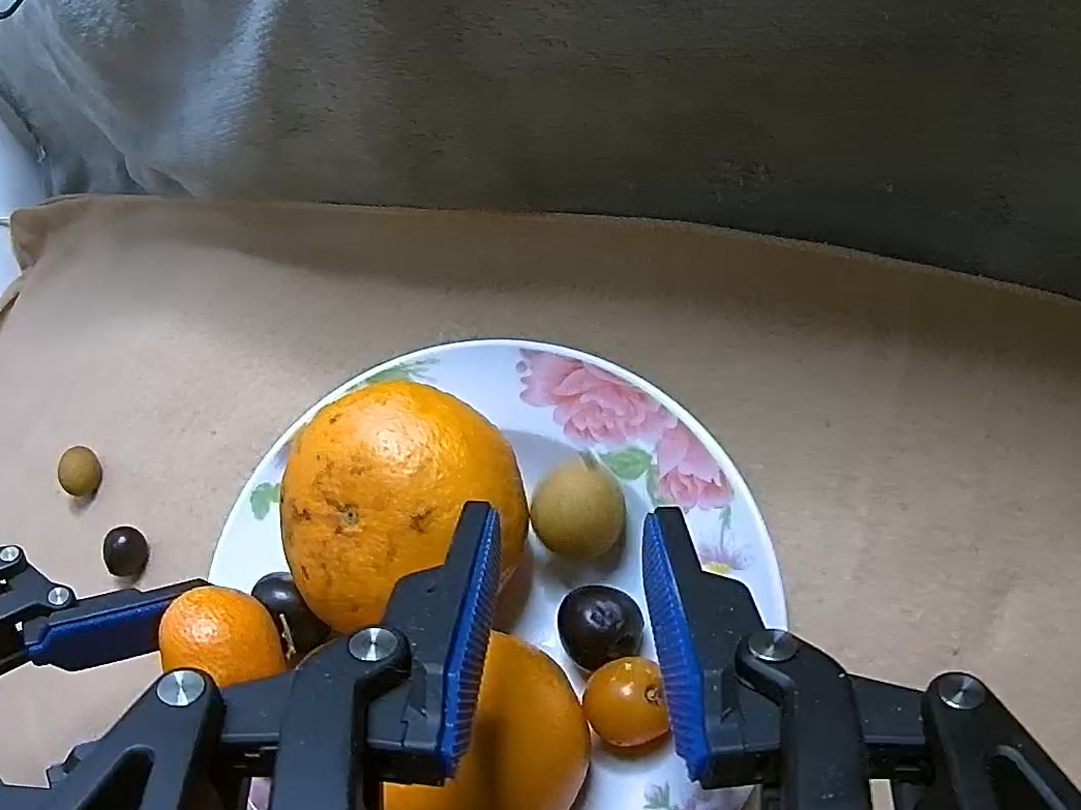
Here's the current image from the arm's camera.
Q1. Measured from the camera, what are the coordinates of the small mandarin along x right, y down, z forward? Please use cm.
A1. (-8.1, 6.4, 12.3)

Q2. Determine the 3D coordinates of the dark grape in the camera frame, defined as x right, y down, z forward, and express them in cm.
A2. (-19.2, 8.1, 22.2)

